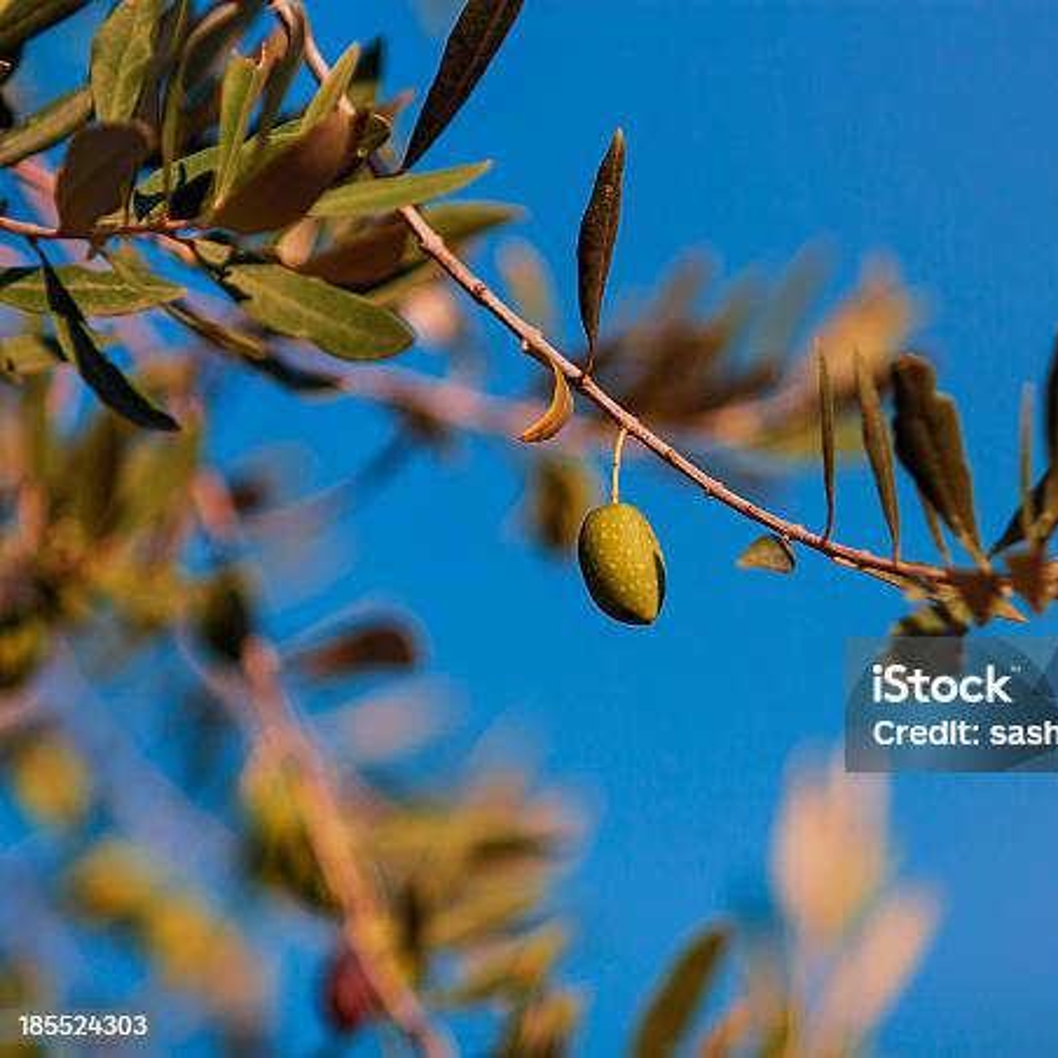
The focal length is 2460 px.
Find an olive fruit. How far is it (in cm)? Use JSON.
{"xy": [623, 562], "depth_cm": 45.2}
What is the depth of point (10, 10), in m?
0.480
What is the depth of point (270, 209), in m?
0.440
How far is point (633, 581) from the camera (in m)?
0.452
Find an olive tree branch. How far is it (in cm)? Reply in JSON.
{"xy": [635, 422], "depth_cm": 43.3}
